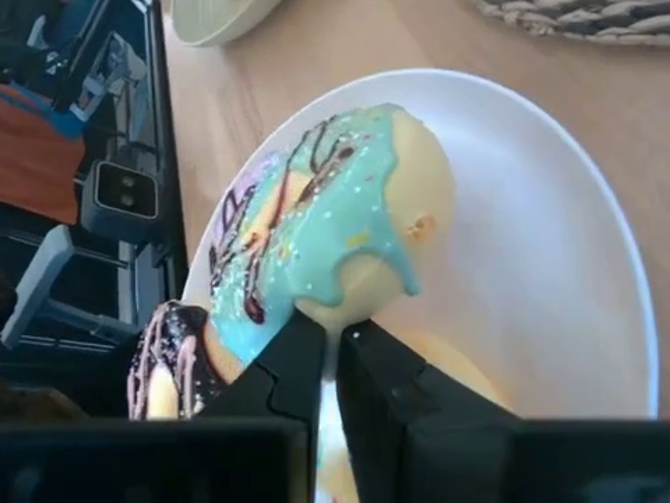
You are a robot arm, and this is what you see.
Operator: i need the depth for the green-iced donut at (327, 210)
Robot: It's roughly 4 inches from the lens.
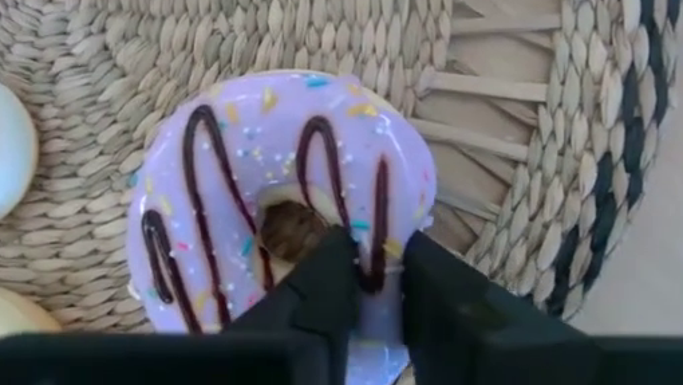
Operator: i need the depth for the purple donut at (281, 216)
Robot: It's roughly 5 inches from the lens.
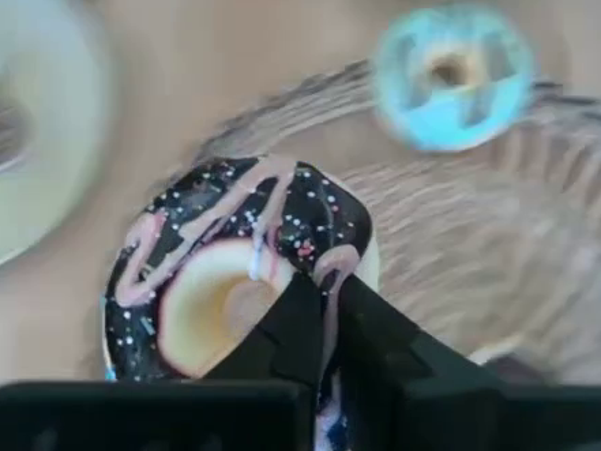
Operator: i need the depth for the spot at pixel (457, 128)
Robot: It's roughly 9 inches from the lens.
